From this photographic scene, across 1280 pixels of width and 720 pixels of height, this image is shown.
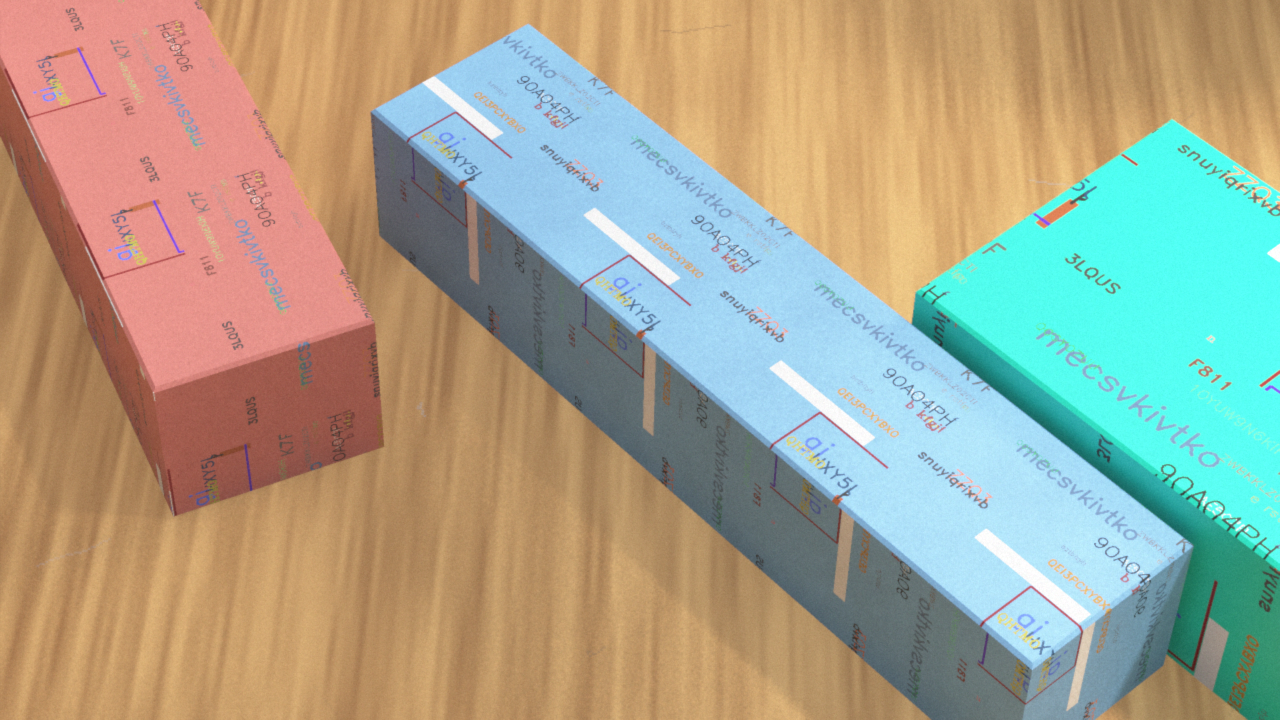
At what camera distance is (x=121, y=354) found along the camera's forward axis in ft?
1.956

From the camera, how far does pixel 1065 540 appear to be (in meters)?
0.548

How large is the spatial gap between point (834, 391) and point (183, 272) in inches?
5.36

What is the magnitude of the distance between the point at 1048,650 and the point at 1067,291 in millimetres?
86

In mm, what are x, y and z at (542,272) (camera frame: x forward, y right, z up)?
(602, -20, 18)

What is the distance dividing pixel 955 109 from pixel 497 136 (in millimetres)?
126

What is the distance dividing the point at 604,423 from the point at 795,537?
0.197ft

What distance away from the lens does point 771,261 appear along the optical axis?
59.7cm

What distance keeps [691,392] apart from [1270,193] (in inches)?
5.17

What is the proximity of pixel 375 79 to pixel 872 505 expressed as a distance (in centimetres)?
20.0

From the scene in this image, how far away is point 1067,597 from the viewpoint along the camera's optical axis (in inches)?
21.23

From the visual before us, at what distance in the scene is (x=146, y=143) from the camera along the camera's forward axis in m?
0.618

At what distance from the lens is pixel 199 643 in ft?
1.897

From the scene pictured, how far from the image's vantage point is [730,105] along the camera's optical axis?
2.257 feet

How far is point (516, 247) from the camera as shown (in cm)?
60.5

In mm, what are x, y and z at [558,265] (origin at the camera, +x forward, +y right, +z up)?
(596, -17, 20)

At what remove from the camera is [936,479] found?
55.8 cm

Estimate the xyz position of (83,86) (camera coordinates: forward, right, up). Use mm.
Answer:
(629, -122, 60)
